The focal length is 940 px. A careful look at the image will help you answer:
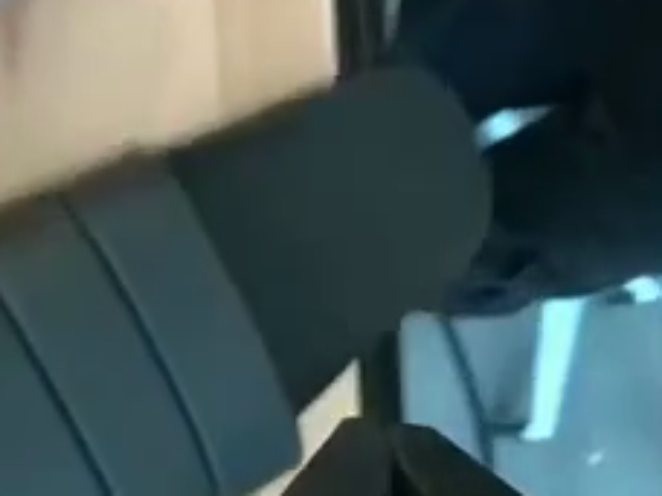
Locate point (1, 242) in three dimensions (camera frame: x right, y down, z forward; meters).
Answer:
(-0.075, -0.001, 0.212)

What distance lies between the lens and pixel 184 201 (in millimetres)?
225

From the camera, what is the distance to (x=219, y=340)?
227 millimetres

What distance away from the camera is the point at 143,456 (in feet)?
0.728

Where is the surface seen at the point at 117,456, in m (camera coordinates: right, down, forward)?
(-0.051, 0.050, 0.219)

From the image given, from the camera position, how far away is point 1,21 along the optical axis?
272 mm

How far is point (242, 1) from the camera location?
1.063 feet

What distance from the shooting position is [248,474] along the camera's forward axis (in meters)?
0.233

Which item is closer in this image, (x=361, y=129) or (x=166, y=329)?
(x=166, y=329)

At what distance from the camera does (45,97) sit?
0.911 ft

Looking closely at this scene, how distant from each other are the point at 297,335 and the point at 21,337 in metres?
0.087

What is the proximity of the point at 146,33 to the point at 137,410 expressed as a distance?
0.438ft

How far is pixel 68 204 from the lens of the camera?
0.218 meters

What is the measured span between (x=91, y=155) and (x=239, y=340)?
9.1cm

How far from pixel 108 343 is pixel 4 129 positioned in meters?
0.087

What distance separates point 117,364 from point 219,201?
0.203ft

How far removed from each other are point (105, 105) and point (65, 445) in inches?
4.59

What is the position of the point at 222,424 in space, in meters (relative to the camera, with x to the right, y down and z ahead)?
(-0.027, 0.044, 0.229)

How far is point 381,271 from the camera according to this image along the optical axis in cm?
30.0
